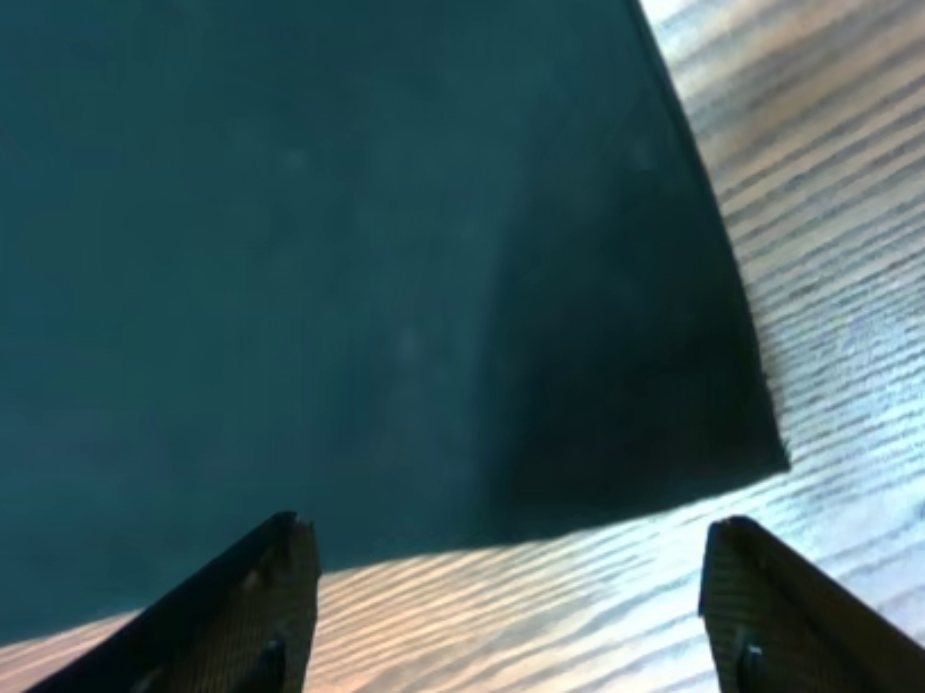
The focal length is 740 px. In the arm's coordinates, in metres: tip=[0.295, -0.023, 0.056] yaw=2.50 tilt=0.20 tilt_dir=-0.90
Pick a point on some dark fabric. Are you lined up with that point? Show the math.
Dark fabric: pixel (259, 250)
Going straight down, the gripper lands at: (569, 337)
Offset right in the image ≈ -0.071 m
Offset up in the image ≈ 0.015 m
Image right, in the arm's axes = (cos(yaw), sin(yaw)) = (cos(2.50), sin(2.50)) = (-0.801, 0.598)
Image up, in the arm's axes = (-sin(yaw), cos(yaw)) = (-0.598, -0.801)
Move = offset right × image right + offset up × image up = -0.071 × (-0.801, 0.598) + 0.015 × (-0.598, -0.801) = (0.048, -0.054) m
Goal = tip + move = (0.295, -0.023) + (0.048, -0.054) = (0.343, -0.077) m
Length of the move = √(0.048² + (-0.054)²) = 0.072 m
Lined up (within 0.02 m)? 0.072 ≥ 0.02, so no
